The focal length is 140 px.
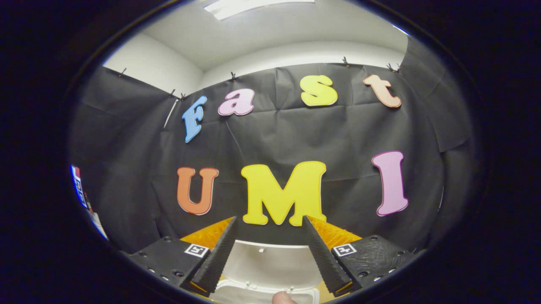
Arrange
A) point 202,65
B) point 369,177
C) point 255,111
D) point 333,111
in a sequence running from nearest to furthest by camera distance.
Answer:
point 369,177 → point 333,111 → point 255,111 → point 202,65

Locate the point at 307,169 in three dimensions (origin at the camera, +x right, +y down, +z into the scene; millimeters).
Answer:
(140, 64, 523)

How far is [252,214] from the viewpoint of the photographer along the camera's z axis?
527 millimetres

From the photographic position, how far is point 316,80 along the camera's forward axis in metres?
0.622

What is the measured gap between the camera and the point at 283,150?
0.570 meters

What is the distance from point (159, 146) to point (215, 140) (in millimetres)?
559

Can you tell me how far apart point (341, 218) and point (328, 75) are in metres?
0.837

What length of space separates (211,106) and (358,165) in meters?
0.925

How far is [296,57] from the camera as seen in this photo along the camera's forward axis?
3.521 feet

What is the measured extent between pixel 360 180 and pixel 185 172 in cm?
89.0

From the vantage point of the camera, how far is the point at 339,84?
1.884ft

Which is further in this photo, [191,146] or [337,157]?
[191,146]

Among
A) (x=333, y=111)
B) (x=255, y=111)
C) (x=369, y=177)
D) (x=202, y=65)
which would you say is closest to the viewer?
(x=369, y=177)

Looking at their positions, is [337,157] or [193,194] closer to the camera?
[337,157]

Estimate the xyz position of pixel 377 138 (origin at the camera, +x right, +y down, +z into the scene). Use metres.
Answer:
(0.460, -0.088, 0.452)

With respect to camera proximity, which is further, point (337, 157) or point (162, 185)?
point (162, 185)

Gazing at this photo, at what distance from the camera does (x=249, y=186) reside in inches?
22.05

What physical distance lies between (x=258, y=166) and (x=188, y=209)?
0.506 m

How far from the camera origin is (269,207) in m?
0.521

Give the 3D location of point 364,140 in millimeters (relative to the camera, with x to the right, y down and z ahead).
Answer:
(400, -76, 479)

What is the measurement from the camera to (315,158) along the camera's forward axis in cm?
52.9

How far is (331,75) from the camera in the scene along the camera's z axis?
1.957ft

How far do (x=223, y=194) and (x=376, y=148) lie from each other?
0.726 meters
